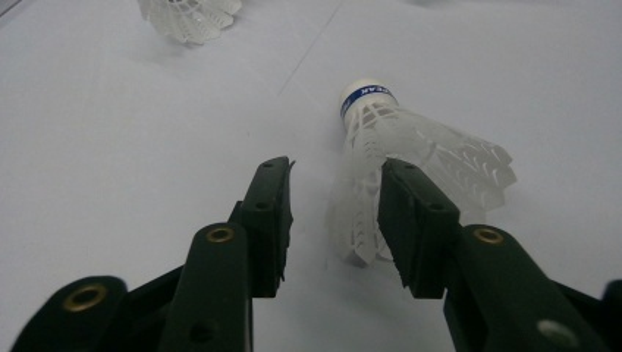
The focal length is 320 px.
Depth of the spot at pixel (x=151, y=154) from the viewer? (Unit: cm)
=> ~17.0 cm
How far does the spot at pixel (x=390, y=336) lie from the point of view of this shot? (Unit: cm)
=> ~11.8 cm
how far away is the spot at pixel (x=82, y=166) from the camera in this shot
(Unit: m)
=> ~0.173 m
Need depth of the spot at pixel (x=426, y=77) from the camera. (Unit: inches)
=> ~6.8 in
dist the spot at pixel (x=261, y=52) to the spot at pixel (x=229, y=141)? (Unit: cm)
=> ~6.6 cm
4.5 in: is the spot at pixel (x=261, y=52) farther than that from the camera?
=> yes
